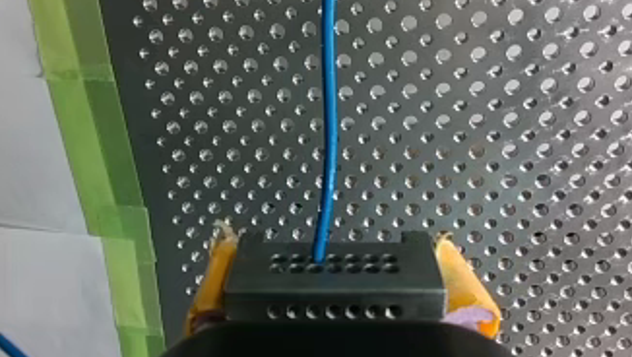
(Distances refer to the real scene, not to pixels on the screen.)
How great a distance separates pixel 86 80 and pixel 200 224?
4.90 inches

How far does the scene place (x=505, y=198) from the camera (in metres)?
0.373

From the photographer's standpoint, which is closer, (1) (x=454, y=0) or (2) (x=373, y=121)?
(1) (x=454, y=0)

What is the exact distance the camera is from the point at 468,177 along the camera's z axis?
14.66 inches

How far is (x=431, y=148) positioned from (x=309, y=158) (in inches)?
3.15

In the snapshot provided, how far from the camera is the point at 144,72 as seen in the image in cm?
38.6

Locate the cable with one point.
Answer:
[328, 107]

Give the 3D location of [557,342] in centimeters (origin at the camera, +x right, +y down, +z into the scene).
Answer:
(16.9, 11.5, 40.7)

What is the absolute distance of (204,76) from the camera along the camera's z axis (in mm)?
379

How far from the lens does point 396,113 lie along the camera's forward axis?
365mm

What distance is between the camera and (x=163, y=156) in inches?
16.03

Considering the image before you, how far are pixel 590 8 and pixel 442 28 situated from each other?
0.261 feet

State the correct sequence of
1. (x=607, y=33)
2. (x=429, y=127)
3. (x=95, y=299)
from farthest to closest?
1. (x=95, y=299)
2. (x=429, y=127)
3. (x=607, y=33)

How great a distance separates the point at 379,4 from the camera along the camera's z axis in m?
0.342

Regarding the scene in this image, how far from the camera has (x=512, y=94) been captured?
34.7 centimetres

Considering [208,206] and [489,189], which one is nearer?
[489,189]

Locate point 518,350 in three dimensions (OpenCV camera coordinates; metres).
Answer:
(0.145, 0.122, 0.415)

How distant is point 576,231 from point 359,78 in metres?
0.170
